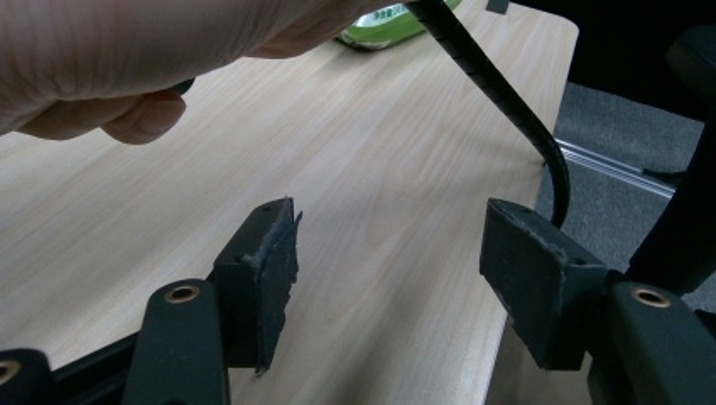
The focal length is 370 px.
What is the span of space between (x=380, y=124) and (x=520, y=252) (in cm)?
16.9

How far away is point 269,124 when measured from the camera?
230 millimetres

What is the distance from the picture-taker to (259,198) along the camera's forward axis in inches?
7.54

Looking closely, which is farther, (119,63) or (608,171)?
(608,171)

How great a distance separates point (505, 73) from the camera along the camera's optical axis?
29.5 cm

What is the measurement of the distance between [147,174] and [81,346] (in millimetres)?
91

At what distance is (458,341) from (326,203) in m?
0.092

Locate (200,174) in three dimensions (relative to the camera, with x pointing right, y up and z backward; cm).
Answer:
(-8.5, 1.5, -19.9)

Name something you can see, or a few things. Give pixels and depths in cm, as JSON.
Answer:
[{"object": "pale woodgrain table", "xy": [380, 152], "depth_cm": 22.1}]

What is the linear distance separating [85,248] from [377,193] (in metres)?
0.142

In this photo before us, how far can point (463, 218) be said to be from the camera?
0.194 m

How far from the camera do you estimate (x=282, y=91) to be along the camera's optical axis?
0.252m

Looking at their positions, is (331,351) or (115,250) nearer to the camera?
(331,351)

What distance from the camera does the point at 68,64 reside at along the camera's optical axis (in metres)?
0.064

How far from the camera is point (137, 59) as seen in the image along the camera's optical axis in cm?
7.1

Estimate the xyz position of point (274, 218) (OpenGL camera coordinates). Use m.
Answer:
(-0.020, -0.004, -0.087)

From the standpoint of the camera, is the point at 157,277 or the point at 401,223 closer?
the point at 157,277

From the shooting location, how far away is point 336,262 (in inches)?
6.72
